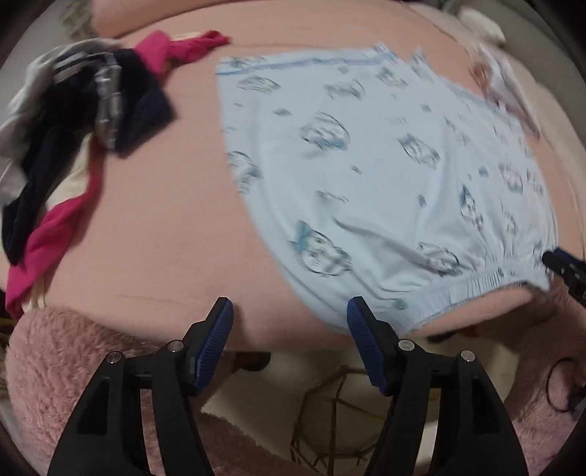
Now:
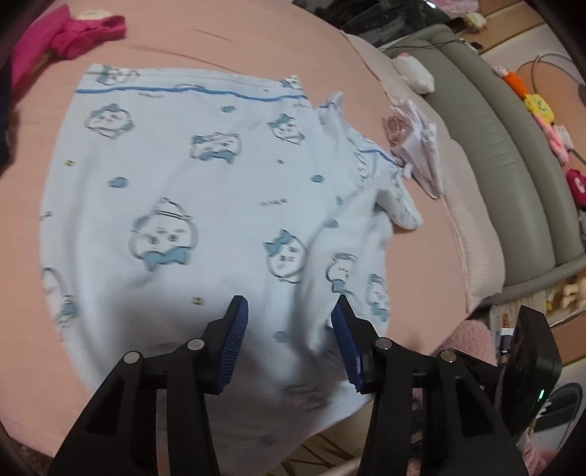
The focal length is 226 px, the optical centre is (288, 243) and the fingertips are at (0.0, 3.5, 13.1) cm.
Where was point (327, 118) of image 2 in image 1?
[418, 68]
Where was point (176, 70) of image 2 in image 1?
[291, 52]
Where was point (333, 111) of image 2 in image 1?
[421, 63]
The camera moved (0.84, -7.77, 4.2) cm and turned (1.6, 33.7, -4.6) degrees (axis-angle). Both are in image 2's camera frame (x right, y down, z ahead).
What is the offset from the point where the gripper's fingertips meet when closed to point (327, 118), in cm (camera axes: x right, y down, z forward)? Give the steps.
In image 1: (418, 68)
Lens distortion: too large to triangulate
Estimated depth ≈ 23.9 cm
Right of the camera ≈ 4.7 cm
Down from the camera ≈ -15.0 cm
Offset = (right, down, depth) - fingertips = (4.7, -15.0, 23.9) - (0.0, 3.5, 13.1) = (4.7, -18.5, 10.8) cm
Would closing now pinch that exact spot? no
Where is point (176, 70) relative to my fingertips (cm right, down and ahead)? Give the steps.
In image 1: (291, 52)
Lens distortion: too large to triangulate
Estimated depth ≈ 15.1 cm
Right of the camera ≈ -10.9 cm
Down from the camera ≈ -16.9 cm
Offset = (right, down, depth) - fingertips = (-10.9, -16.9, 15.1) - (0.0, 3.5, 13.1) = (-10.9, -20.4, 2.0) cm
Would closing now pinch that exact spot? no
